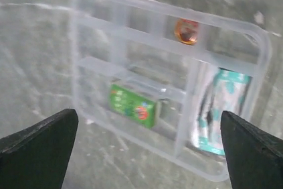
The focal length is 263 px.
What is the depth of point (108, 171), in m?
0.385
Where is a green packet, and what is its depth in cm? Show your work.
Pixel: (134, 105)
Opposite edges: (109, 95), (156, 116)
Apparent size = sqrt((156 - 109)^2 + (116 - 95)^2) = 51 px
True size: about 5.8 cm
Distance = focal length * true size / apparent size = 263 * 5.8 / 51 = 29.9 cm
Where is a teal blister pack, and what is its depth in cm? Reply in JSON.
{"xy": [221, 104], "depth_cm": 24.1}
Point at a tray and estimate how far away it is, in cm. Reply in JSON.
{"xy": [99, 10], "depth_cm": 29.3}
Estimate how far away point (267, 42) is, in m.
0.214
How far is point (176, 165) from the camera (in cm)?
31.1
